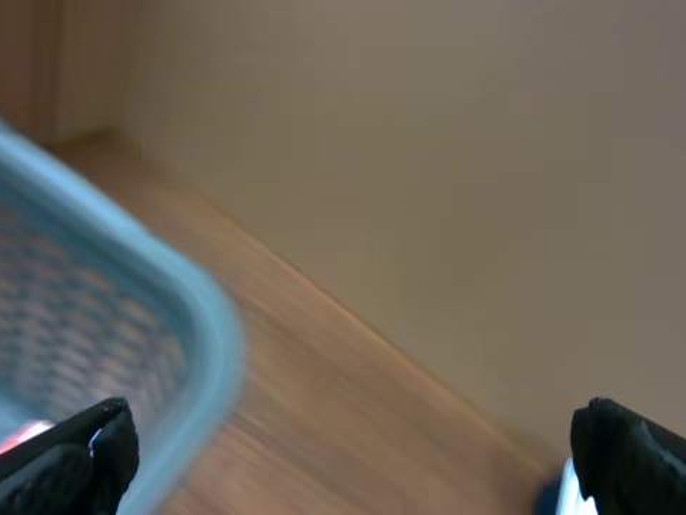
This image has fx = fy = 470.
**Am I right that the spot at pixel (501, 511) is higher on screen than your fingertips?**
no

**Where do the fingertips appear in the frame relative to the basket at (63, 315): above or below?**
below

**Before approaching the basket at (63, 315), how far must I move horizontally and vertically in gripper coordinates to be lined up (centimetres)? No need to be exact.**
21 left, 10 down

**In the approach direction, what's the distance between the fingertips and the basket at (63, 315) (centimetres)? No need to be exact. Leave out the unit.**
20

